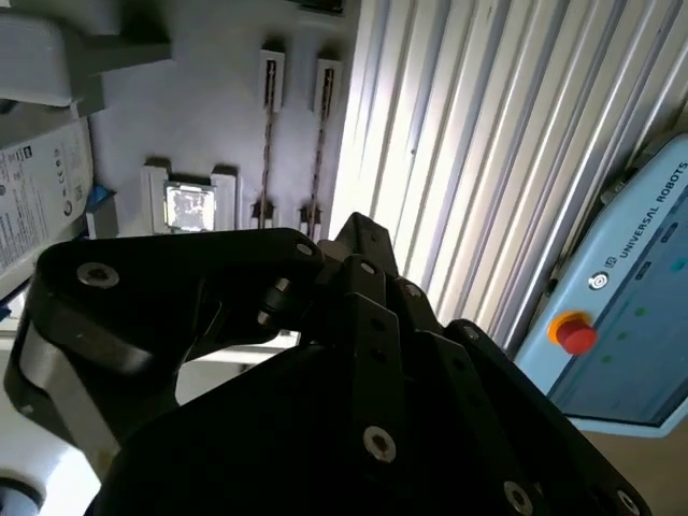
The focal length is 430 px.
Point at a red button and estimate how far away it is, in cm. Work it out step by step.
Pixel: (576, 338)
Edges: (561, 325), (590, 348)
Size in the image = √((590 − 561)² + (348 − 325)²) = 37 px
Physical size ≈ 2.9 cm
Depth = focal length × physical size / size in the image = 430 × 2.9 / 37 = 33.7 cm
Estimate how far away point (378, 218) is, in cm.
34.5
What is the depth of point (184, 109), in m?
0.284
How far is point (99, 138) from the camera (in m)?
0.288
